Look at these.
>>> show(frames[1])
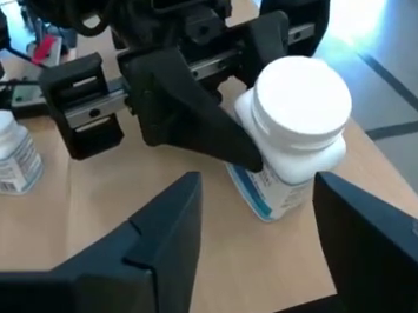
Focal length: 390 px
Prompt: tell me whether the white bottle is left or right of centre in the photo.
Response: Left

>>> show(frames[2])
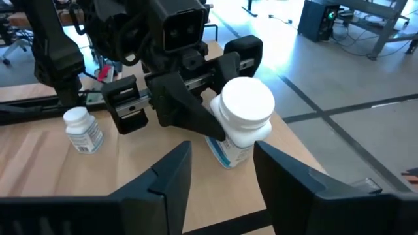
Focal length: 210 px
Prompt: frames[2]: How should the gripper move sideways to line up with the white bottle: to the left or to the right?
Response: Left

